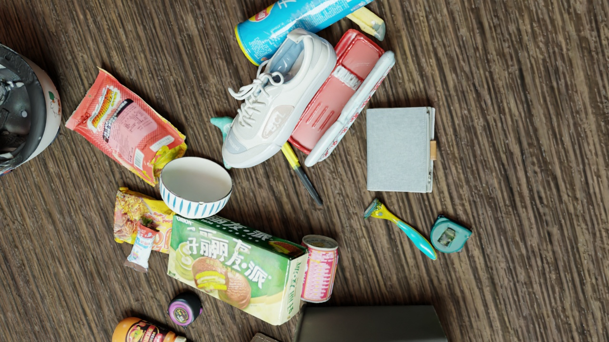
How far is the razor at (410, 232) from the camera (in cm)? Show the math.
Edge pixels: (368, 206), (434, 260)
Actual size across the view ≈ 13.6 cm
Size in the image = √((434 − 368)² + (260 − 206)²) = 85 px
Focal length ≈ 440 px
Distance = focal length × actual size / size in the image = 440 × 13.6 / 85 = 70.4 cm
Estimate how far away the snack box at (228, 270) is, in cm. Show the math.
Edge pixels: (169, 243), (301, 291)
Actual size across the view ≈ 23.1 cm
Size in the image = √((301 − 169)² + (291 − 243)²) = 140 px
Distance = focal length × actual size / size in the image = 440 × 23.1 / 140 = 72.6 cm
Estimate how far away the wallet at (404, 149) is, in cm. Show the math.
Edge pixels: (403, 107), (403, 192)
Actual size across the view ≈ 13.1 cm
Size in the image = 192 − 107 = 85 px
Distance = focal length × actual size / size in the image = 440 × 13.1 / 85 = 67.8 cm
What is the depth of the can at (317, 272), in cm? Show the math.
Edge pixels: (320, 234), (319, 302)
Actual size across the view ≈ 11.2 cm
Size in the image = √((320 − 319)² + (302 − 234)²) = 68 px
Distance = focal length × actual size / size in the image = 440 × 11.2 / 68 = 72.5 cm
